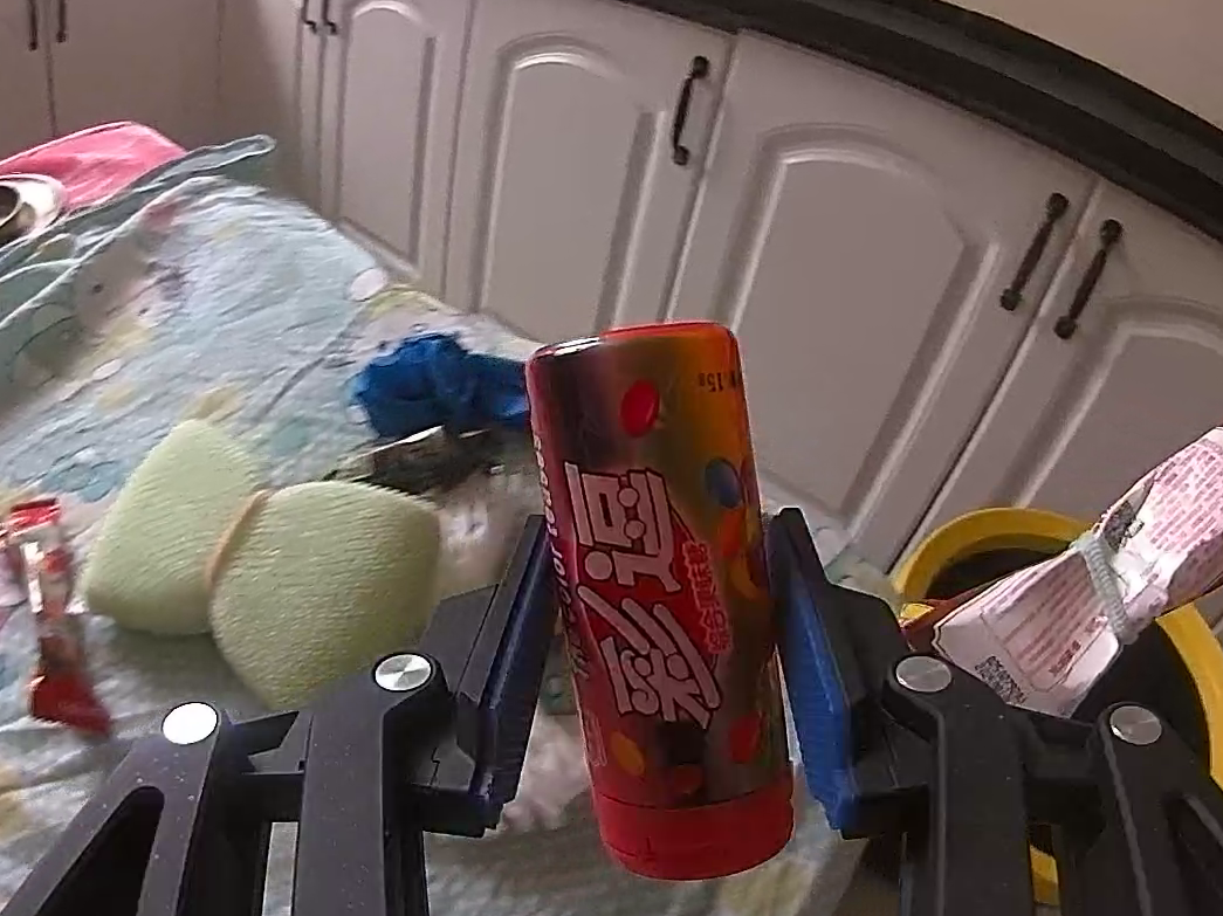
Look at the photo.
Question: If a function returns true when its first argument is nearer the camera, does `check(the pink-and-white packet located at column 1125, row 562, the red candy tube)` return true?
Answer: no

Question: Suppose the red candy tube is pushed on its left side, camera view. Does it slide toward the dark wrapper?
Answer: no

Question: Taking error as where the robot ended minus where it should be, in image x increasing rightward: if it should be at the pink-and-white packet located at column 1125, row 562 but ended at the red candy tube, is the error negative or positive?
Answer: negative

Question: Suppose a gust pushed the pink-and-white packet located at column 1125, row 562 leftward in the camera's view. Would that bring it nearer to the dark wrapper side to side?
Answer: yes

